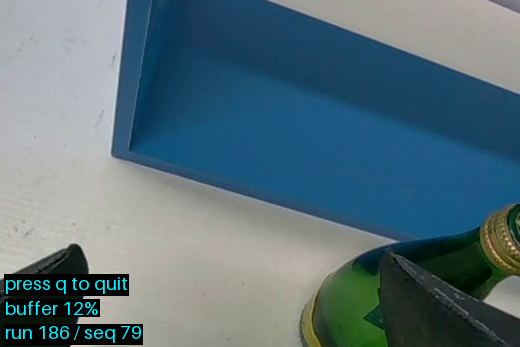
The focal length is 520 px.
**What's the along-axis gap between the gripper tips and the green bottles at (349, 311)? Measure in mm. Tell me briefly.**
About 55 mm along the axis.

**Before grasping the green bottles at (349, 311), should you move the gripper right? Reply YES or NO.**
YES.

